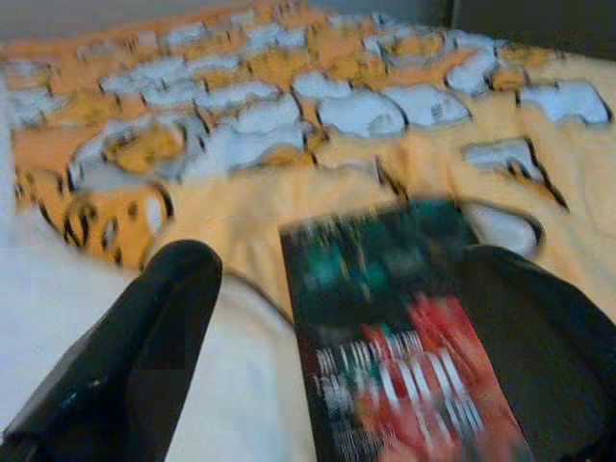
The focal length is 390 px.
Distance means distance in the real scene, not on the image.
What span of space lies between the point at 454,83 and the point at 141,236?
0.471 metres

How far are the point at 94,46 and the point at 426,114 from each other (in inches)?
31.17

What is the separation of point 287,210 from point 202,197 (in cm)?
7.9

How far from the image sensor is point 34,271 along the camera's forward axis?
1.121 ft

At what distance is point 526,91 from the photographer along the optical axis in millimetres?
496

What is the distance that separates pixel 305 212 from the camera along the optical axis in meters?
0.319

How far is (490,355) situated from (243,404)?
0.187m

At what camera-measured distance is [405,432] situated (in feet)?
0.648

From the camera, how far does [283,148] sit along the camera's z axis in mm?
458

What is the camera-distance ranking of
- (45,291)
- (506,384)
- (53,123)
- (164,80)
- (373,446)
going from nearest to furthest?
(506,384) < (373,446) < (45,291) < (53,123) < (164,80)

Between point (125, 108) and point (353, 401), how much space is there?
571mm

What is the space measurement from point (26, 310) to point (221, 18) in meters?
0.895

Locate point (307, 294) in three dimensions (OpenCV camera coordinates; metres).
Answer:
(-0.003, 0.040, 0.263)

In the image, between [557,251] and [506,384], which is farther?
[557,251]

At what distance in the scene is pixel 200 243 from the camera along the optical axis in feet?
0.307

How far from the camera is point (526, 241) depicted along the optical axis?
251mm

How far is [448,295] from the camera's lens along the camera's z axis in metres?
0.248

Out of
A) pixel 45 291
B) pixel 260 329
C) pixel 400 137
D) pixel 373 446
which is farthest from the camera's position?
pixel 400 137

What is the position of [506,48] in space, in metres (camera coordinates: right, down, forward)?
(0.332, -0.317, 0.656)

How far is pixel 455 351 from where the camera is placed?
0.222 m

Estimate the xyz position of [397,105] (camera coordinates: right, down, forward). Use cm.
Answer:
(11.6, -17.3, 52.0)

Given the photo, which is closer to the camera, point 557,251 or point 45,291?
point 557,251

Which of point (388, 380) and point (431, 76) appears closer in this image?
point (388, 380)
